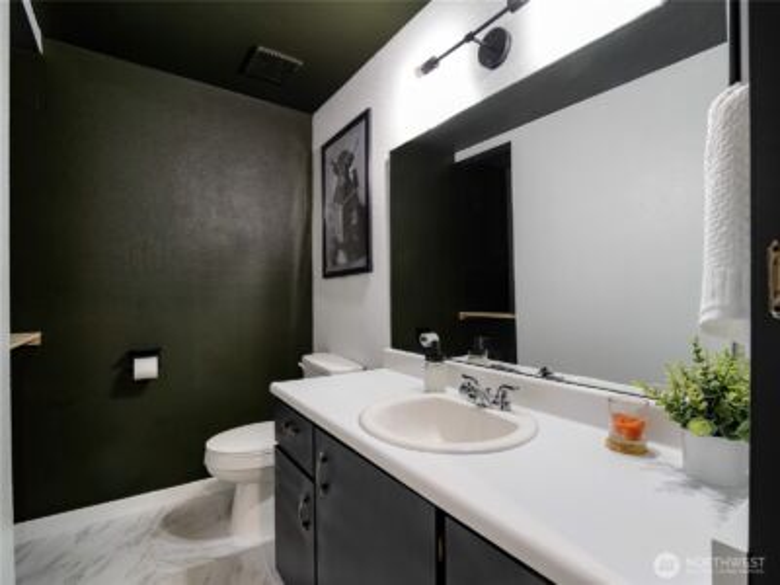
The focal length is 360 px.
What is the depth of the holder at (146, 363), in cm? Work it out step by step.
Opposite edges: (145, 349), (145, 381)
Physical span ~ 18.1 cm
Span in pixels = 381 - 349 = 32 px
Distance = focal length * physical span / span in pixels = 360 * 18.1 / 32 = 203.6 cm
